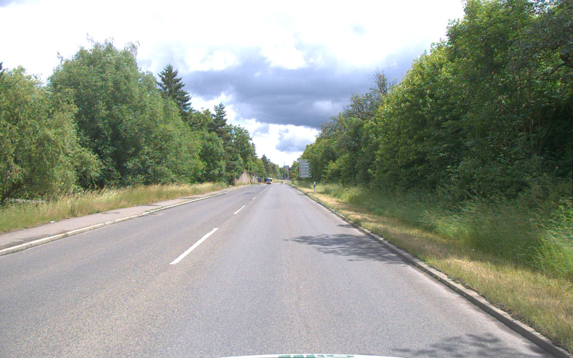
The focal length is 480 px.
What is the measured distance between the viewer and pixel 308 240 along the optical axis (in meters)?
11.8

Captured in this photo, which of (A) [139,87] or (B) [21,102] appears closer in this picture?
(B) [21,102]

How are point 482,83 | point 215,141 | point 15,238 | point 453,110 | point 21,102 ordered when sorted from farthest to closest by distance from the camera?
point 215,141 → point 21,102 → point 453,110 → point 482,83 → point 15,238

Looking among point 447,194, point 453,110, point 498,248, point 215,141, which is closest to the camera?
point 498,248

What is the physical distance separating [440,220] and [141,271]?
26.8 feet

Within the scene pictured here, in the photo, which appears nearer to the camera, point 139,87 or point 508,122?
point 508,122

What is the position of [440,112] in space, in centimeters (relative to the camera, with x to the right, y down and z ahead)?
(611, -249, 1978)

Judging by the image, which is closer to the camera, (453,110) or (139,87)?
(453,110)

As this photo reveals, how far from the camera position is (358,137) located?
45345mm

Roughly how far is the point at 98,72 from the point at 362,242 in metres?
30.9

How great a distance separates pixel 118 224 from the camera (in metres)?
17.6

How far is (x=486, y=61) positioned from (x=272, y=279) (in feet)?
39.0

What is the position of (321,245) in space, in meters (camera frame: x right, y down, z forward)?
(0.69, 1.52, 10.98)

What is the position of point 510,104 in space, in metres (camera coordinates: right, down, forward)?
(7.02, -2.19, 15.40)

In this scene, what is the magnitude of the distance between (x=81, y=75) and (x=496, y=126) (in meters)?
30.5

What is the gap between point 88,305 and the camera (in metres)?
5.85

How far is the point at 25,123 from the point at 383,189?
62.0 ft

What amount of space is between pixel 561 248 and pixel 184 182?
37.8 m

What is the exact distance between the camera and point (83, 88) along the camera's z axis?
35.6 m

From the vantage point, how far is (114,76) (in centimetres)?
3715

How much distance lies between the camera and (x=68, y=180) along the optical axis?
23.0 metres

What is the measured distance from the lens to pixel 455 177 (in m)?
16.8

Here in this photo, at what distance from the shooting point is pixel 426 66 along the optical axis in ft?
59.4
